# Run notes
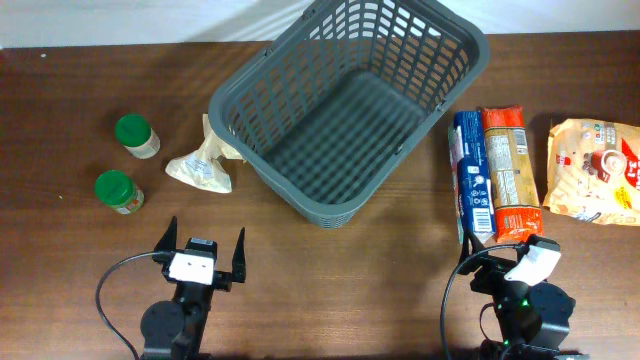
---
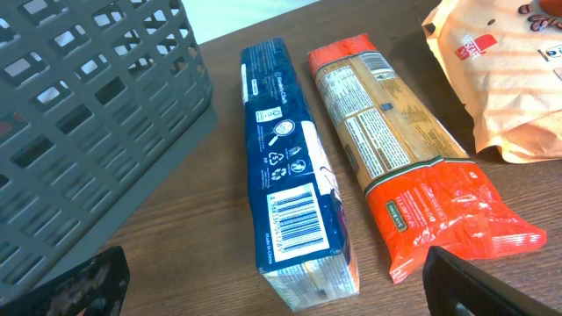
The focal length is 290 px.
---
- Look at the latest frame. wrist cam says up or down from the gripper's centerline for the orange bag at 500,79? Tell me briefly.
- Up, as the camera sees it.
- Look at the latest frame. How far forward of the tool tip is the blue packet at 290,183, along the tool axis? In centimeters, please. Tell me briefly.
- 9.0 cm more.
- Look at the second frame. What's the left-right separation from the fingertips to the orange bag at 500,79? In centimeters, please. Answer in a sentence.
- That's 17.2 cm right.
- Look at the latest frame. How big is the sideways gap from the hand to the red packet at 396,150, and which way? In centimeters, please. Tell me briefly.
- Estimate: 9.6 cm right.
